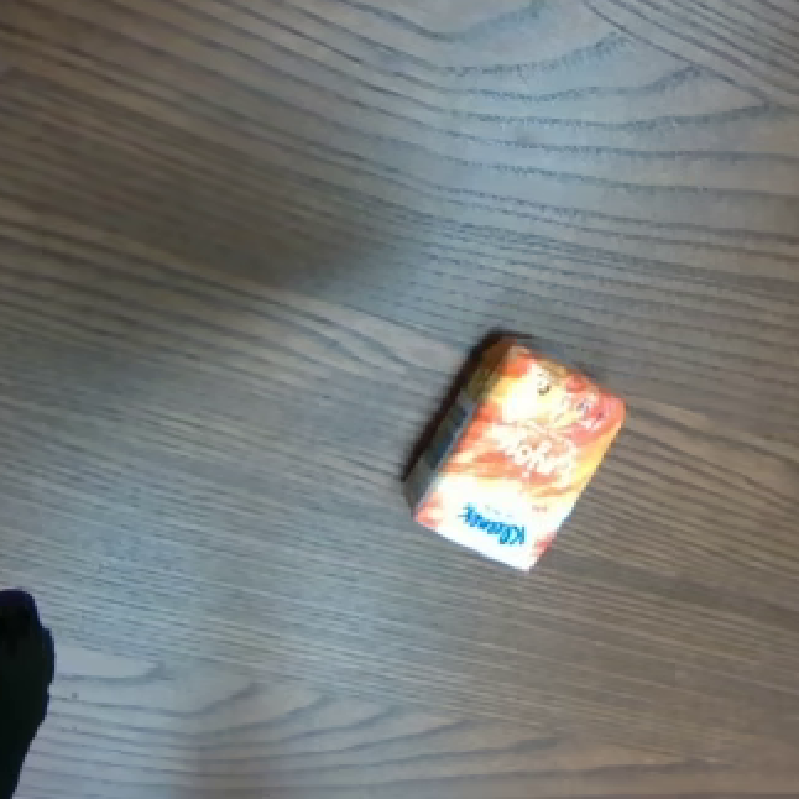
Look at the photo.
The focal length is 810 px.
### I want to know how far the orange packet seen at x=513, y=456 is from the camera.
28.6 cm

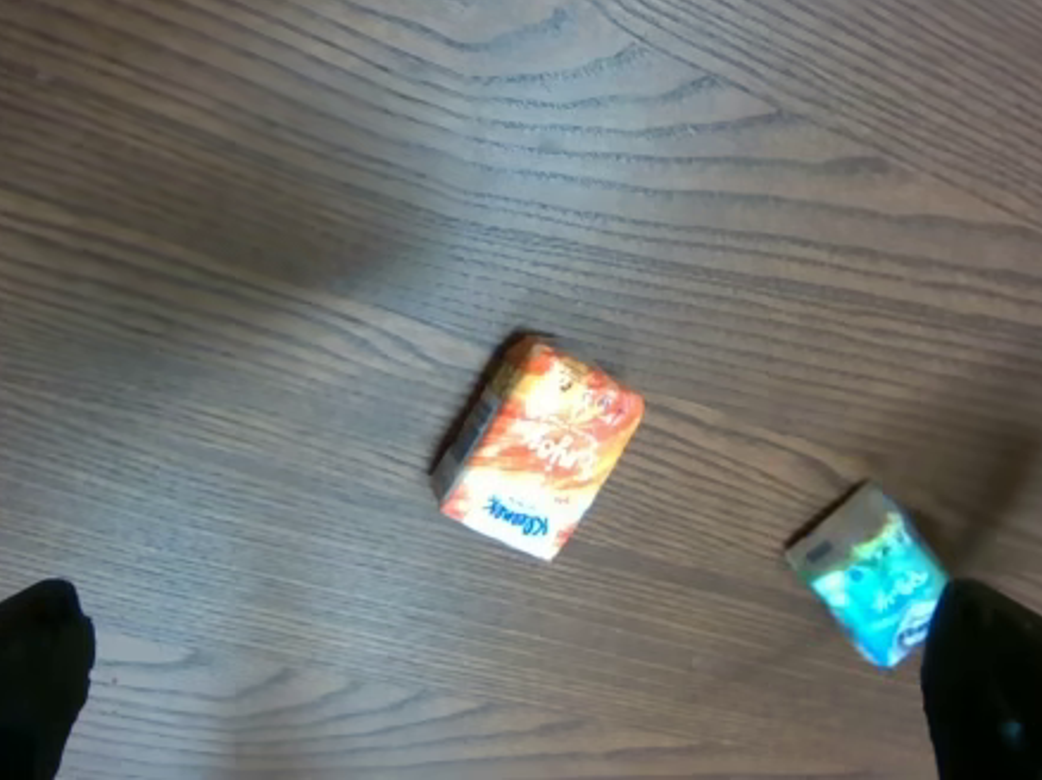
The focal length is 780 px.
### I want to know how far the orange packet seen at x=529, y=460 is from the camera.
28.7 cm

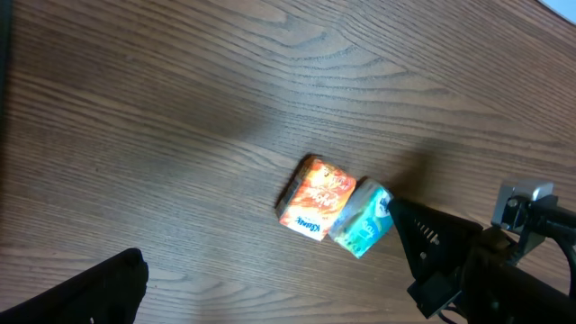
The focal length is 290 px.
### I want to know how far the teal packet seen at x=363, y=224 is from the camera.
30.2 cm

